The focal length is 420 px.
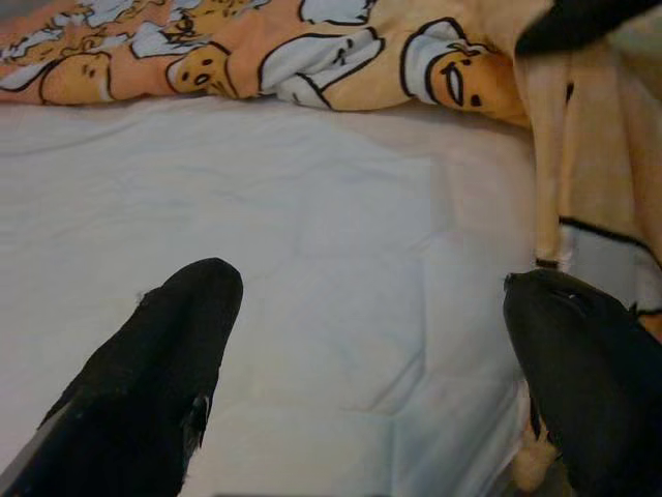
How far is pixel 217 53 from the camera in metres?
0.494

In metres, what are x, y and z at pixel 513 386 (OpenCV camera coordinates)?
(0.127, 0.099, 0.300)

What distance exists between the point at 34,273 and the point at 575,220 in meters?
0.468

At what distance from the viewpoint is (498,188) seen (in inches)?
12.77

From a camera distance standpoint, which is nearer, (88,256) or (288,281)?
(288,281)

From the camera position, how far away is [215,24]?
57.3cm

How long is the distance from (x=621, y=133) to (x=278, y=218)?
26.1cm

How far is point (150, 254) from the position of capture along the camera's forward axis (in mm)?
377

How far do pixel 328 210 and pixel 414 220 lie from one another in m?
0.073

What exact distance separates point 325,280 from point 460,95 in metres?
0.191

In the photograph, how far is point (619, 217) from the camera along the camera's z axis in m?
0.298

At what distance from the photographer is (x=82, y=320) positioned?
1.137ft

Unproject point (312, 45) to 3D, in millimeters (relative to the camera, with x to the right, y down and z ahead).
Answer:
(-24, -221, 460)

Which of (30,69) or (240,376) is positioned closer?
(240,376)

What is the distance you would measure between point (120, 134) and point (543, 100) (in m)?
0.480

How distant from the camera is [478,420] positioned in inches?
11.21

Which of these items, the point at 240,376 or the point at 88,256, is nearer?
the point at 240,376

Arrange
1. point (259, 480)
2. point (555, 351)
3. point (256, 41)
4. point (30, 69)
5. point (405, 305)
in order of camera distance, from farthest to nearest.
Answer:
point (30, 69)
point (256, 41)
point (405, 305)
point (259, 480)
point (555, 351)

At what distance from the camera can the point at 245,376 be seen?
0.284 m

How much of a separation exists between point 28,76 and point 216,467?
66.1 cm

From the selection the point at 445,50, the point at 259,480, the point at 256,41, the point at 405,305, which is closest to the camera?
the point at 259,480

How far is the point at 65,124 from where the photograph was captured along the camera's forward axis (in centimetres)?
59.0

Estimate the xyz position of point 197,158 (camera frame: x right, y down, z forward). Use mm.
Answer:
(-148, -95, 453)
